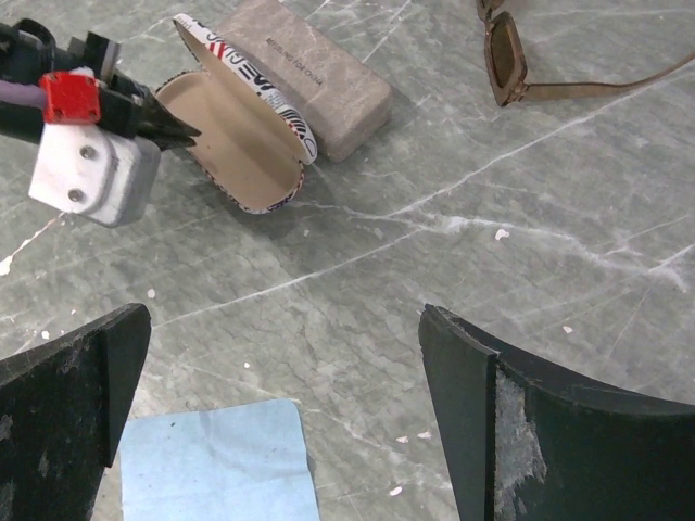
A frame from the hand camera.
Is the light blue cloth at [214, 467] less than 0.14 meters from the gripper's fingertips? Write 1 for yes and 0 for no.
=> 0
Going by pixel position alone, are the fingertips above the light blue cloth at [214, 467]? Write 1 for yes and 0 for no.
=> 1
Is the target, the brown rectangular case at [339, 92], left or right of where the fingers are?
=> Right
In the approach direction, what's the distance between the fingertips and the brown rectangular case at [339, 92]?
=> 0.243 meters
